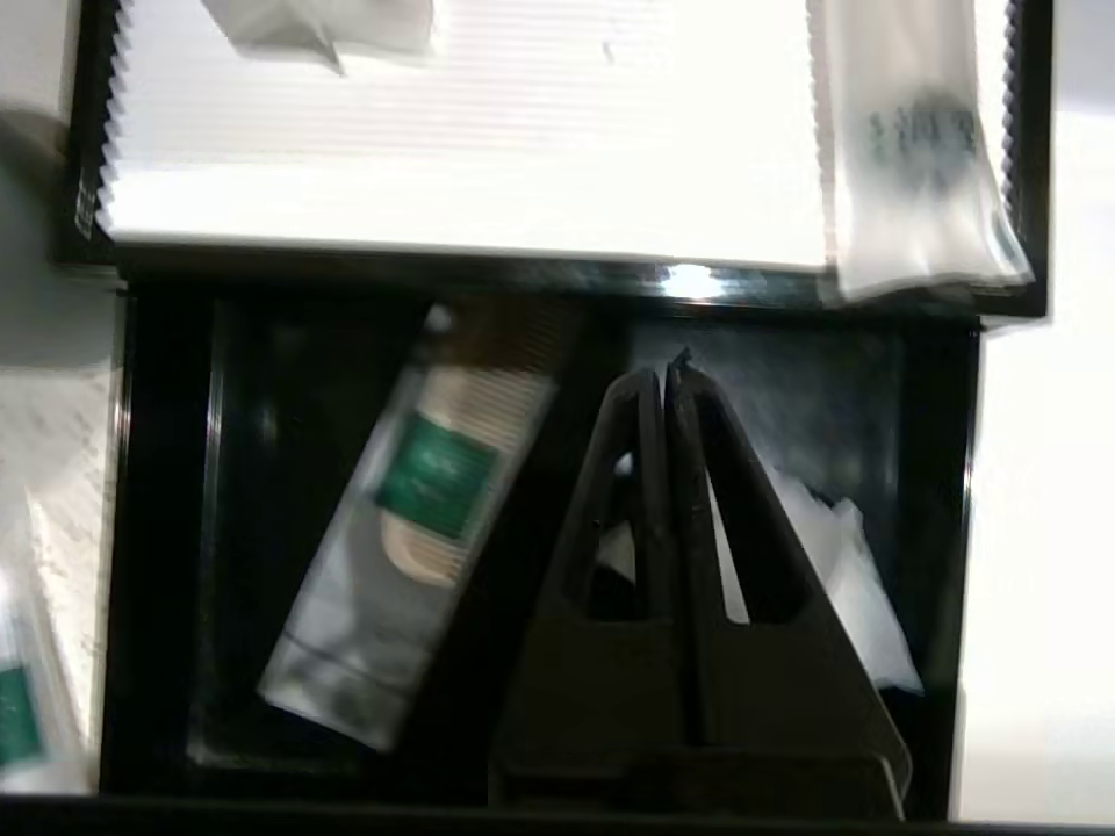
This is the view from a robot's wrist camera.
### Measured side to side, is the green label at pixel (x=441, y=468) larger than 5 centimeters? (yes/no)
no

